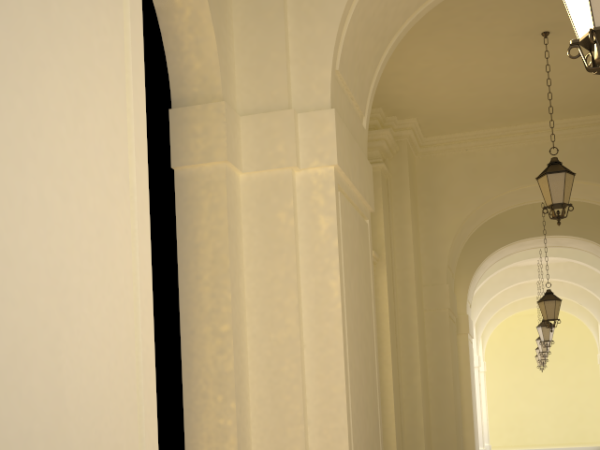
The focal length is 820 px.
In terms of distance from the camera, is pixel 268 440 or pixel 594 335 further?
pixel 594 335

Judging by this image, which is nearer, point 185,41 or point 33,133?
point 33,133

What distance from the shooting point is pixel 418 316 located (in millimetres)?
13531

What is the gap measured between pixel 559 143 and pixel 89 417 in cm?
1305

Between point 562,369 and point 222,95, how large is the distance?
35.7 meters

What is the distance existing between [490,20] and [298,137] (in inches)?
212

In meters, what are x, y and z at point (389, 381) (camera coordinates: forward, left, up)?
(12.43, -1.39, -2.39)

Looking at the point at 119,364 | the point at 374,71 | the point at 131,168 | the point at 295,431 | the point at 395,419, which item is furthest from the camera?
the point at 395,419

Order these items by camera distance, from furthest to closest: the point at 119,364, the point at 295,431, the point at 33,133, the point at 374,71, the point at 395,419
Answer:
the point at 395,419 > the point at 374,71 > the point at 295,431 > the point at 119,364 > the point at 33,133

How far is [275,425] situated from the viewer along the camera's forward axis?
19.1ft

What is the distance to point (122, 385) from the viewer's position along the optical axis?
2.68 m

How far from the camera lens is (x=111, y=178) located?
2.82 metres

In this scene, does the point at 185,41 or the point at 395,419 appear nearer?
the point at 185,41

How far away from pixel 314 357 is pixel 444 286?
341 inches

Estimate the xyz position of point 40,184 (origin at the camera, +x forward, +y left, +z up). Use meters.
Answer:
(2.40, 0.73, 0.11)

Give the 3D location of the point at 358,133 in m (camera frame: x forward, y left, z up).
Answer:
(7.34, -0.52, 0.78)

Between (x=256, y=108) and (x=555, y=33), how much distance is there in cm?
621

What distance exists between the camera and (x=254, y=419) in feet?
19.3

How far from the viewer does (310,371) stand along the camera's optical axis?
5.94 meters

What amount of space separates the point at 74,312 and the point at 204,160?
3.63 metres

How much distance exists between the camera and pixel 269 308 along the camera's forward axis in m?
6.03

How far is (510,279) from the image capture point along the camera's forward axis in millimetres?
27297

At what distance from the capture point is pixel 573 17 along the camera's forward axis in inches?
172
